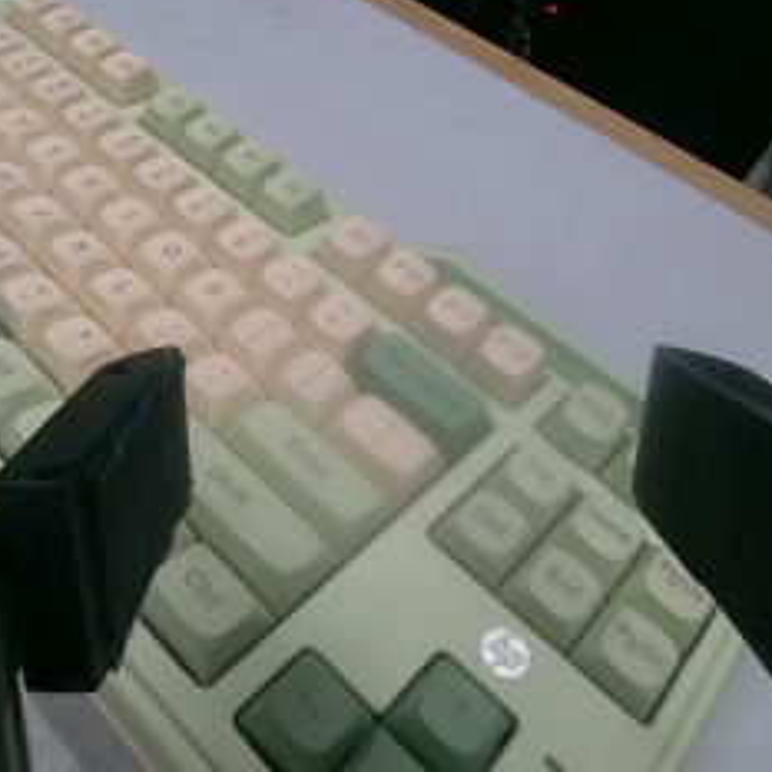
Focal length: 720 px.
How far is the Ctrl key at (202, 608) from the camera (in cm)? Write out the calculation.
Actual size ≈ 1.7 cm
Opposite edges: (166, 642), (237, 578)
Size in pixels = √((237 - 166)² + (642 - 578)²) = 96 px
Depth = focal length · actual size / size in pixels = 720 · 1.7 / 96 = 12.8 cm
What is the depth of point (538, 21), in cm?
176.0
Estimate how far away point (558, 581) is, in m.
0.154
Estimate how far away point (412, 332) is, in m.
0.201
